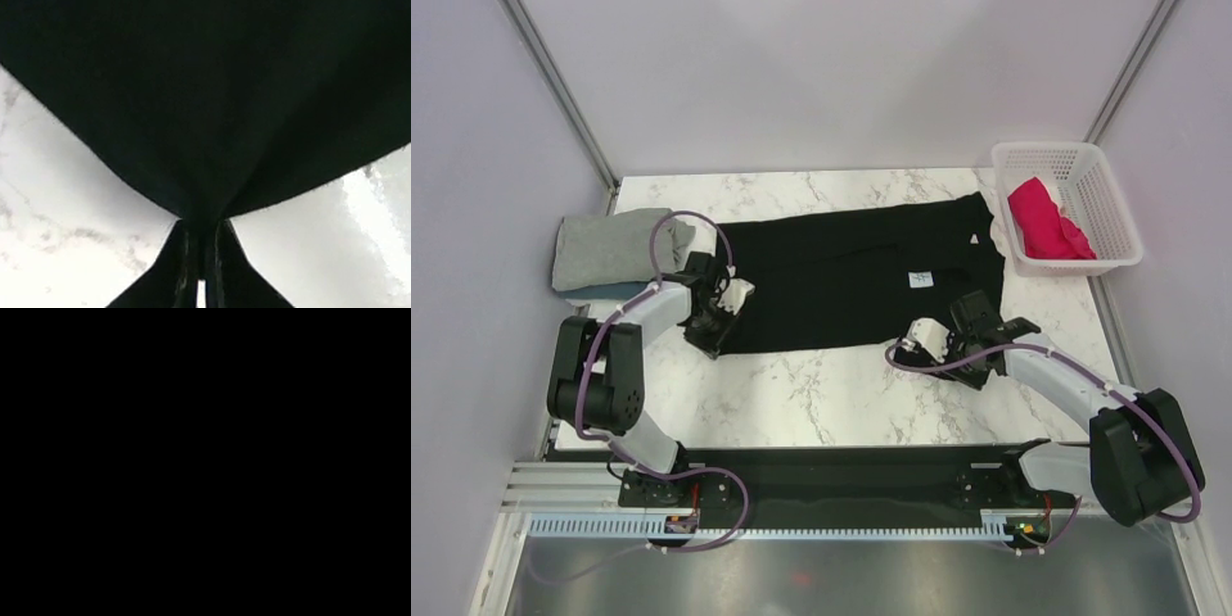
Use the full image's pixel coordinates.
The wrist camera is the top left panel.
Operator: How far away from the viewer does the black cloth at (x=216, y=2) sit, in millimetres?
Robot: It's roughly 115 millimetres from the lens.
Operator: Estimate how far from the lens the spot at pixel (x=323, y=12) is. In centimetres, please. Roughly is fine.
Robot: 12 centimetres or so.
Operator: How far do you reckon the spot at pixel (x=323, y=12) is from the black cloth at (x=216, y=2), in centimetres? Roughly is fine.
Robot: roughly 2 centimetres
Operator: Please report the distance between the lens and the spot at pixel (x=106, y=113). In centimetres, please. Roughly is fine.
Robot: The depth is 13 centimetres.
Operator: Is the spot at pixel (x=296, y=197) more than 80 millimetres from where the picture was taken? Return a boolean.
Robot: True
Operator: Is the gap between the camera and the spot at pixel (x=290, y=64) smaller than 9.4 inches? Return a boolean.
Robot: True
